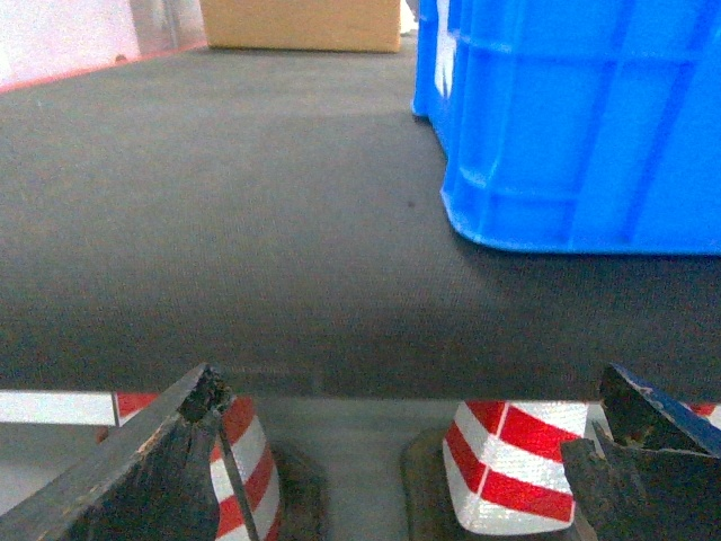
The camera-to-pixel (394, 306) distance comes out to 0.211 metres.
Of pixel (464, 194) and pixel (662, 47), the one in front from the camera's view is pixel (662, 47).
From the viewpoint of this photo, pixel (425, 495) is 0.869 metres away.
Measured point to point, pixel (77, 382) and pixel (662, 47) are 0.281 metres apart.
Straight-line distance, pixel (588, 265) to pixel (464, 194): 0.072 metres.
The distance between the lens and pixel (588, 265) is 0.229 metres.
